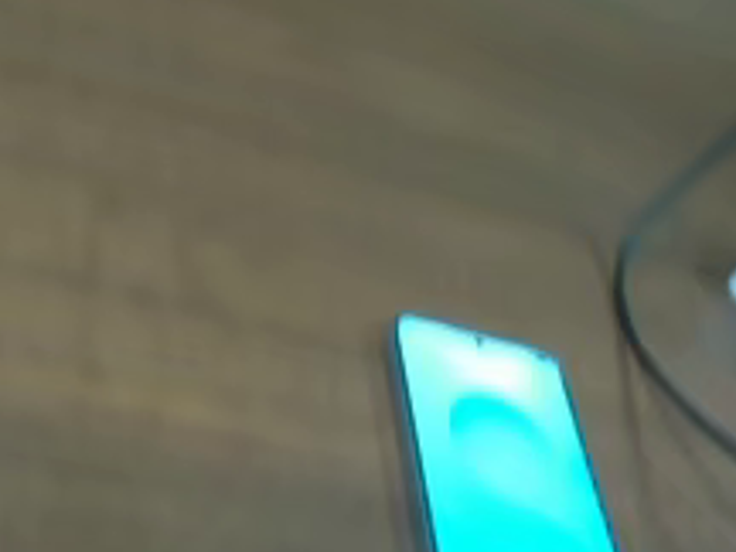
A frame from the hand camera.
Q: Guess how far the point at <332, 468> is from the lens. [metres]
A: 0.335 m
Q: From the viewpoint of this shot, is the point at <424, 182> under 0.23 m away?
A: no
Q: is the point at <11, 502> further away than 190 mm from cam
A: yes
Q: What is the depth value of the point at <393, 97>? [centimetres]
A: 51.0 cm
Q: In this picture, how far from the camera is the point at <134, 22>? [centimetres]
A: 44.7 cm
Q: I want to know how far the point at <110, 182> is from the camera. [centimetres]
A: 37.2 cm
